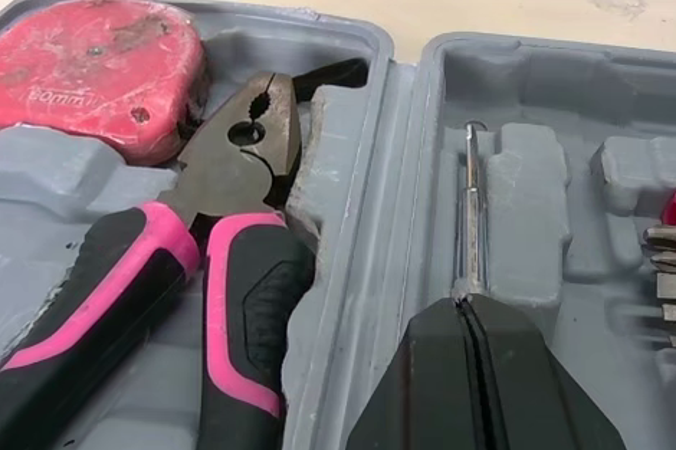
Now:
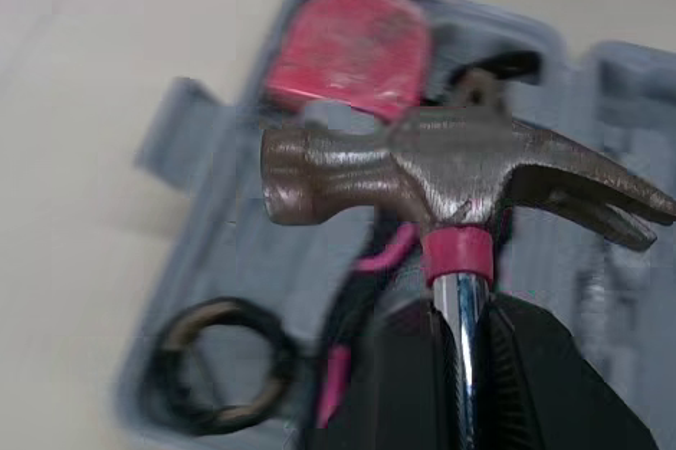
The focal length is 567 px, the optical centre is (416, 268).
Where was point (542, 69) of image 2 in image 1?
[368, 74]
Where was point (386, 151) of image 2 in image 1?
moved
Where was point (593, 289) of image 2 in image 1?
hidden
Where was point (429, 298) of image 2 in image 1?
on the gripper
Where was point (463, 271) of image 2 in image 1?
moved
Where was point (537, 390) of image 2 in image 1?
on the gripper
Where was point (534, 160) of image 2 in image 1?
moved
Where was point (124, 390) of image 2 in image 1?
out of view
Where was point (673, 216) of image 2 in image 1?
moved
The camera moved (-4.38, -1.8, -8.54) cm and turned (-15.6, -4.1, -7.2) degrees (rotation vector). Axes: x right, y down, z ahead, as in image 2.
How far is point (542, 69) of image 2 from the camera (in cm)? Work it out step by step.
In image 1: (368, 74)
Lens distortion: small
With the camera's turn undone = (368, 74) rotated by (15.6, 4.1, 7.2) degrees = (444, -123)
Parallax in y = -123 - 69 = -192 px
Pixels from centre = -123 - 268 = -391 px
Depth = (focal length * move down - pixels from centre * move ahead) / parallax = (567 * (-1.8) - (-391) * (-8.54)) / (-192) = (-1020.6 - 3339.14) / (-192) = -4359.74 / (-192) = 22.7 cm
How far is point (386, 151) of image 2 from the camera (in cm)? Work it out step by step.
In image 1: it moved, so can't triangulate
Depth: about 10.3 cm
